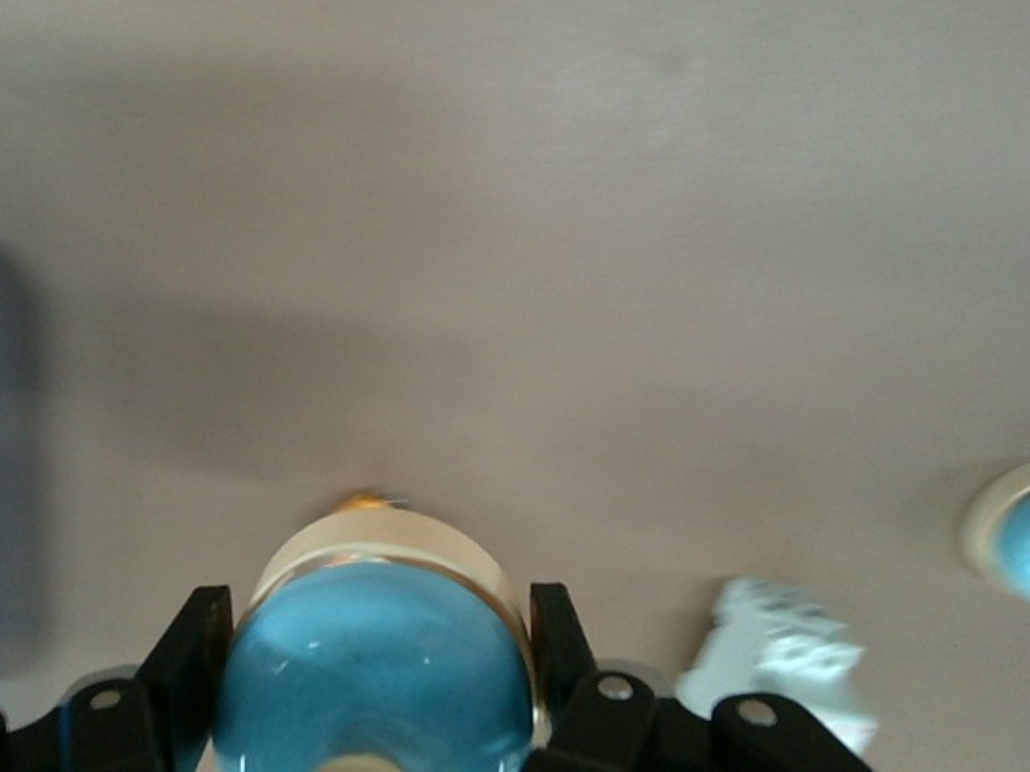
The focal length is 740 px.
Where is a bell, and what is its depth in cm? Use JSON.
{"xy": [367, 668], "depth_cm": 12.0}
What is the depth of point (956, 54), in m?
0.266
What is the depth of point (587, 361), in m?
0.303
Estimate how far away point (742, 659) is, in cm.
31.6
